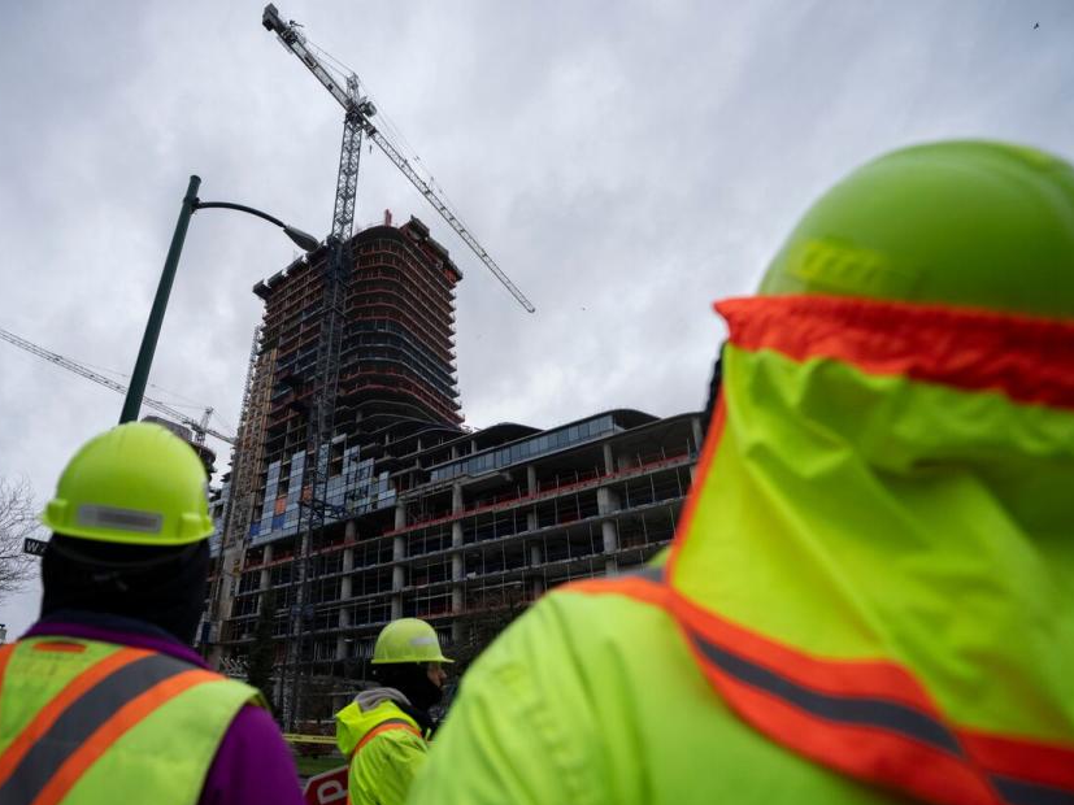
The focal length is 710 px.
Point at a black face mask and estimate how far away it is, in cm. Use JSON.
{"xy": [127, 582], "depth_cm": 104.9}
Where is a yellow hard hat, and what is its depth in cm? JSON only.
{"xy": [133, 490], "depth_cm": 110.9}
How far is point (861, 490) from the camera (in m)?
0.62
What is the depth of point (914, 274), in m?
0.65
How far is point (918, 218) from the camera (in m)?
0.66
